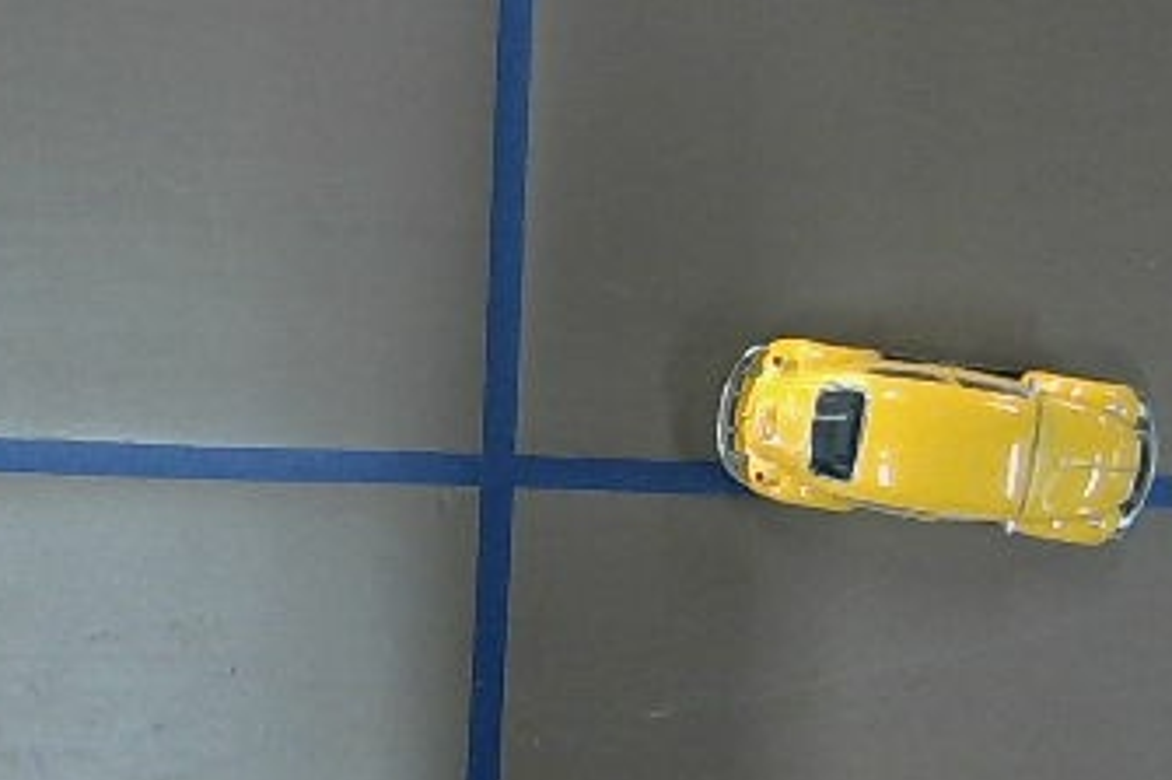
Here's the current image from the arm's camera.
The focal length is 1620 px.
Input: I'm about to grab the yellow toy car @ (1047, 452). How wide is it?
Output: That'd be about 4.4 cm.
